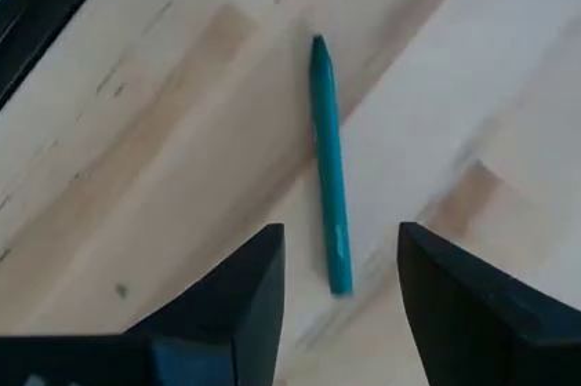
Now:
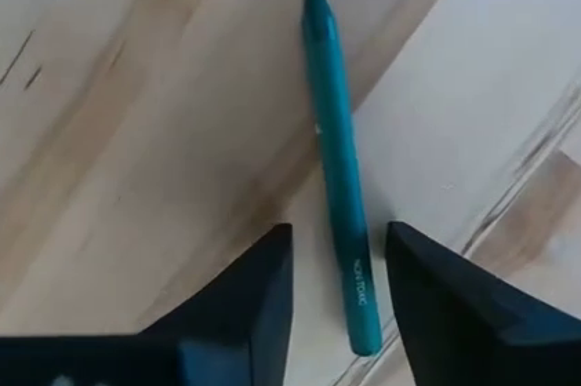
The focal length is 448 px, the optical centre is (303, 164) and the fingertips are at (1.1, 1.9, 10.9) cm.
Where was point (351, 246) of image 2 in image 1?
[334, 217]
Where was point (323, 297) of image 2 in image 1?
[311, 256]
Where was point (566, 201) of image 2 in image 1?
[483, 196]
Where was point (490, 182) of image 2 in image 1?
[432, 179]
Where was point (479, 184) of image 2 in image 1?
[425, 180]
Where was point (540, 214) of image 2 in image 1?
[466, 203]
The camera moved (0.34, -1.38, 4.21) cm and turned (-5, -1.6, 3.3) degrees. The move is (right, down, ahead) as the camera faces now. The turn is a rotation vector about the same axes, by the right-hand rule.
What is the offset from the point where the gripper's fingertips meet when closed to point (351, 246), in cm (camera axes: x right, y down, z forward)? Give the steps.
Match in image 1: (334, 217)
Lens distortion: small
Corrected for the turn = (334, 217) rotated by (5, 1.6, -3.3) degrees = (348, 176)
Disparity in y = 176 − 246 = -70 px
Pixels from centre = 176 − 164 = 12 px
Depth = (focal length × move down − pixels from centre × move ahead) / disparity = (448 × (-1.38) − 12 × 4.21) / (-70) = (-618.24 − 50.52) / (-70) = -668.76 / (-70) = 9.6 cm
Right of the camera = (x − centre x) × depth / focal length = (351 − 303) × 9.6 / 448 = 1.0 cm
Down from the camera = (y − centre y) × depth / focal length = (246 − 164) × 9.6 / 448 = 1.8 cm
Offset = (right, down, depth) − fingertips = (1.0, 1.8, 9.6) − (1.1, 1.9, 10.9) = (-0.1, -0.1, -1.3) cm
Between the fingers? yes
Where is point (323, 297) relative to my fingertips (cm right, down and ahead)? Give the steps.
Match in image 1: (311, 256)
Lens distortion: small
Corrected for the turn = (311, 256) rotated by (5, 1.6, -3.3) degrees = (327, 215)
Disparity in y = 215 − 297 = -82 px
Pixels from centre = 215 − 164 = 51 px
Depth = (focal length × move down − pixels from centre × move ahead) / disparity = (448 × (-1.38) − 51 × 4.21) / (-82) = (-618.24 − 214.71) / (-82) = -832.95 / (-82) = 10.2 cm
Right of the camera = (x − centre x) × depth / focal length = (323 − 303) × 10.2 / 448 = 0.5 cm
Down from the camera = (y − centre y) × depth / focal length = (297 − 164) × 10.2 / 448 = 3.0 cm
Offset = (right, down, depth) − fingertips = (0.5, 3.0, 10.2) − (1.1, 1.9, 10.9) = (-0.6, 1.1, -0.7) cm
Between the fingers? yes
